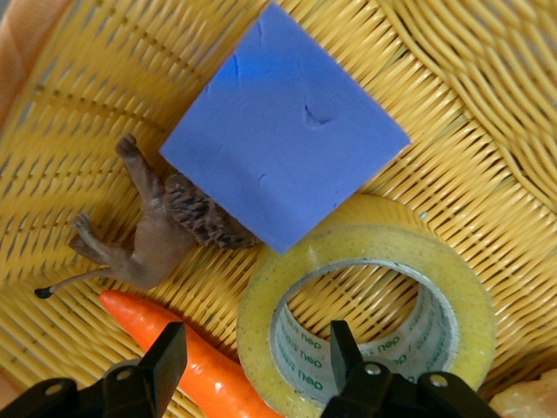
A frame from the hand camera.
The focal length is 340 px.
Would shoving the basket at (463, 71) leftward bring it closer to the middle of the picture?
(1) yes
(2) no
1
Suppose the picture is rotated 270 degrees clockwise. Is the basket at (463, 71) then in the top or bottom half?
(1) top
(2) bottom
1
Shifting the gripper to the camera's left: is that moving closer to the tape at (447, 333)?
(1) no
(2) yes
1
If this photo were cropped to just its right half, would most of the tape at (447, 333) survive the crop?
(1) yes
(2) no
1
